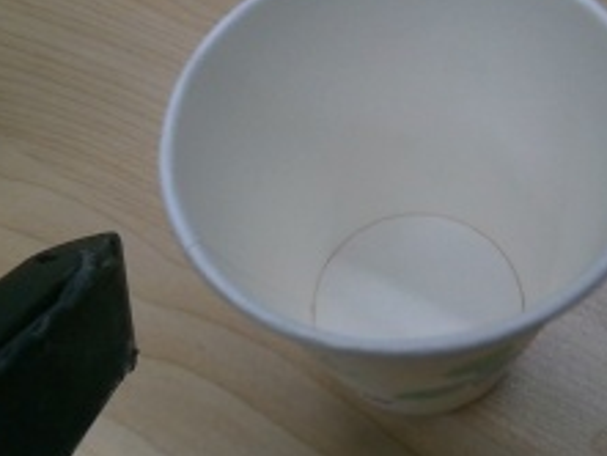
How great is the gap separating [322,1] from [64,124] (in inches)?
5.29

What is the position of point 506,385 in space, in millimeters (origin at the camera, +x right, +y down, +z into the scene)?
(49, 38, 141)

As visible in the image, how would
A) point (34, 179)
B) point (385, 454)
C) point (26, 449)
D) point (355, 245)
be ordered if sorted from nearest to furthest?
point (26, 449), point (385, 454), point (355, 245), point (34, 179)

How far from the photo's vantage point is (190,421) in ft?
0.498

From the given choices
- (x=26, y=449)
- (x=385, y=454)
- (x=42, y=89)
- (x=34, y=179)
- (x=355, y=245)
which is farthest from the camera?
(x=42, y=89)

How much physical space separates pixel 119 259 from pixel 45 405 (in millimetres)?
22

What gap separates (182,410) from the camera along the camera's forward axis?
0.505 feet

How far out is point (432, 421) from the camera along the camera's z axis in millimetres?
140

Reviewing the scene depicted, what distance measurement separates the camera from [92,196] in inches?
7.61

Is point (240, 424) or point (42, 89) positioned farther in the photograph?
point (42, 89)

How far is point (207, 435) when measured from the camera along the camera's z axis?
15.0 centimetres

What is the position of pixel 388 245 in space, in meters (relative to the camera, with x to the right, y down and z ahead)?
(0.023, 0.005, 0.158)

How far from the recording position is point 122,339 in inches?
3.43

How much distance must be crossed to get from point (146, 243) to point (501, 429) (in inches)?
4.32

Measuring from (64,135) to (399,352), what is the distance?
0.176 m

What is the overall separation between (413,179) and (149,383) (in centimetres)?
8.5

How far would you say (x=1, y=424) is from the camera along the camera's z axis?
2.55 inches

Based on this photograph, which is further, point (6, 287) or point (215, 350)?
point (215, 350)

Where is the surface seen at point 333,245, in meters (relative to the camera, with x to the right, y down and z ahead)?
(0.008, 0.005, 0.158)

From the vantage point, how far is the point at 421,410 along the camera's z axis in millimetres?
134

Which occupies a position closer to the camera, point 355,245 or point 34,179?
point 355,245

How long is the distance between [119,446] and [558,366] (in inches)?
4.27

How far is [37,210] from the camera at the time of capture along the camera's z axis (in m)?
0.194
